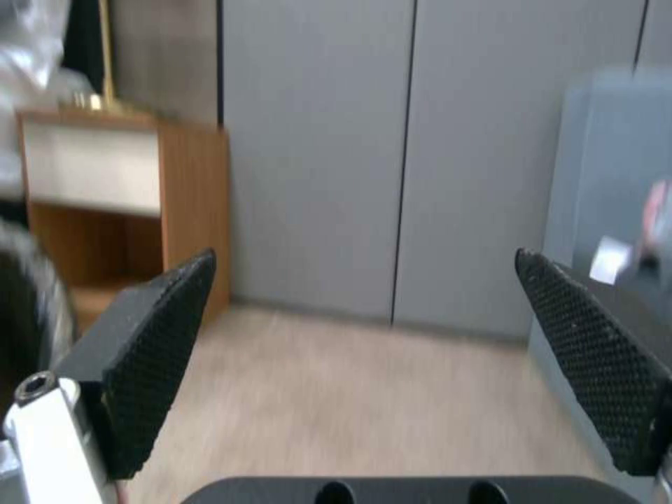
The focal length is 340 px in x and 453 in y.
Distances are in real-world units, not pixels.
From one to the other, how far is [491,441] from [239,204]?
33.32 inches

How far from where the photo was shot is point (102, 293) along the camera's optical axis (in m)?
0.973

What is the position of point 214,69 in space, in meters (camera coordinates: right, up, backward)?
(-0.363, 0.406, -1.008)

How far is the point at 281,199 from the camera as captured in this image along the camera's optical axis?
1067mm

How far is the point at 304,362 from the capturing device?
864mm

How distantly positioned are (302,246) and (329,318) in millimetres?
195

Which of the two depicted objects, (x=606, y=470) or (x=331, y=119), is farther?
(x=331, y=119)

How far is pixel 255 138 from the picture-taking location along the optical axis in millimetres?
1039

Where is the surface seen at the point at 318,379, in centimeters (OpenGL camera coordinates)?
(-4.2, -22.7, -80.5)

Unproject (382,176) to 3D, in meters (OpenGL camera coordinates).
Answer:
(0.135, 0.164, -1.001)

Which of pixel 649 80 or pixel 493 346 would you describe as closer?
pixel 649 80

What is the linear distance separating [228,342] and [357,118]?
0.594 metres

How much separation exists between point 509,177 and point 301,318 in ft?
2.238

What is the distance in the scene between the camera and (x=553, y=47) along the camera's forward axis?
84.8 cm

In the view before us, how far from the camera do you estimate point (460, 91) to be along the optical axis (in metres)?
0.914

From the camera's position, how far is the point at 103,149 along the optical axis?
2.491ft

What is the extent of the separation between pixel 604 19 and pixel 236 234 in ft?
3.570

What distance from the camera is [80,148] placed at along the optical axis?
2.527ft

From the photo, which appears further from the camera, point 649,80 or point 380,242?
point 380,242

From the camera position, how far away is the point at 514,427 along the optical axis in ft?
2.225

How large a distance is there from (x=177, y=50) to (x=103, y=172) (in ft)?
1.317
